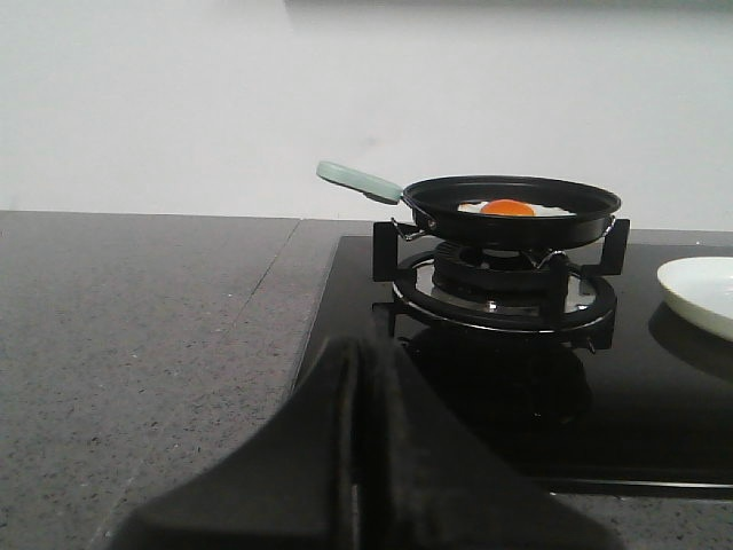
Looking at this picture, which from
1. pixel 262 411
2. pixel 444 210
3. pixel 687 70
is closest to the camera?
pixel 262 411

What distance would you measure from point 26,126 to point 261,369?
0.569m

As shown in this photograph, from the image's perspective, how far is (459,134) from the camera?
0.708 m

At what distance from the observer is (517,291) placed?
41.6cm

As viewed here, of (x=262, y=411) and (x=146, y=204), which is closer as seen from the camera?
(x=262, y=411)

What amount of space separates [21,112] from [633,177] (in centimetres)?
77.9

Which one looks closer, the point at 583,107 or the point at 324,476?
the point at 324,476

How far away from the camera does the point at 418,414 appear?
0.287ft

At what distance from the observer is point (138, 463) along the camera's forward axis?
263mm

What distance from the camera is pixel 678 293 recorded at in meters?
0.416

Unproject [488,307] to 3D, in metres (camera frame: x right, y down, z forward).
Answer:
(0.089, 0.043, 0.415)

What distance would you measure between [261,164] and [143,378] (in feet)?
1.410

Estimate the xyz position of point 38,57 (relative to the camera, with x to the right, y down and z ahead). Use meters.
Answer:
(-0.402, -0.234, 0.691)

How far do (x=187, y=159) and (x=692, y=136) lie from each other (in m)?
0.636

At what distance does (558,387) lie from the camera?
0.328m

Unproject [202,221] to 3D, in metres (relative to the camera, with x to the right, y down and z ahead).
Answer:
(-0.213, -0.036, 0.724)

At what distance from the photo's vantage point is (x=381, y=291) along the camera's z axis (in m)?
0.475

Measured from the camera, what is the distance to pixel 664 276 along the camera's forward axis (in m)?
0.464

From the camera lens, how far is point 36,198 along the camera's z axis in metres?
0.749

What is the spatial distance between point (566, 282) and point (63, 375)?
326 millimetres

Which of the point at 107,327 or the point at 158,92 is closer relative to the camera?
the point at 107,327

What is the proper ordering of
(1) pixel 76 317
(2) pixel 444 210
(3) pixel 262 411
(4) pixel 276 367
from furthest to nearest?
(1) pixel 76 317, (2) pixel 444 210, (4) pixel 276 367, (3) pixel 262 411

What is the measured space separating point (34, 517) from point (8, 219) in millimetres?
600
